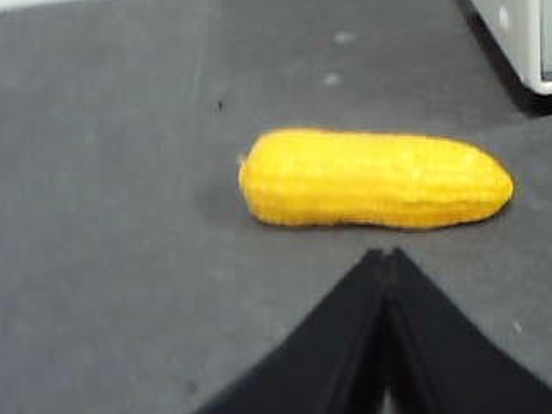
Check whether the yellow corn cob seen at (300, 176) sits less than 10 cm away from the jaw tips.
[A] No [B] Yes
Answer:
[A]
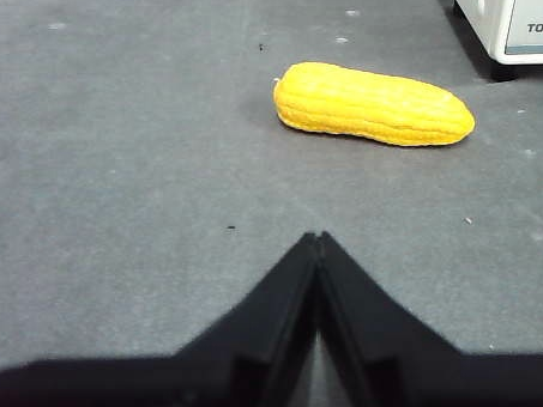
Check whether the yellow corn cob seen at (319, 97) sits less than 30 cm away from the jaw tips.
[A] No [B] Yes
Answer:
[B]
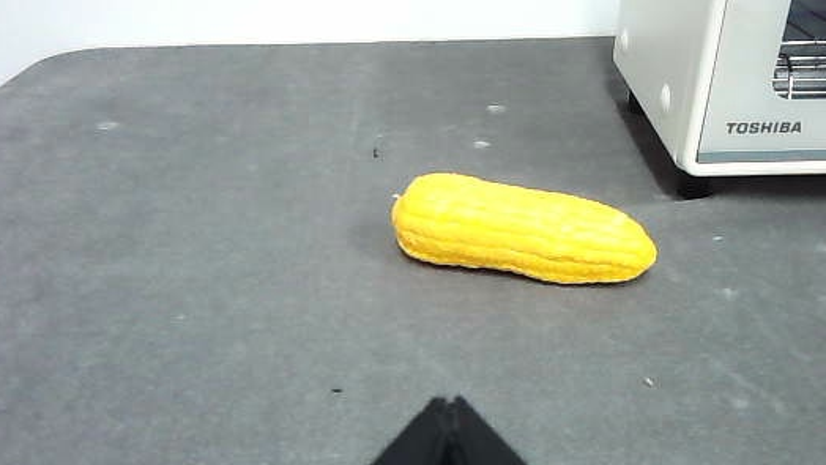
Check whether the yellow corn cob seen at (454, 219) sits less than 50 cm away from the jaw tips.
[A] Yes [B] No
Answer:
[A]
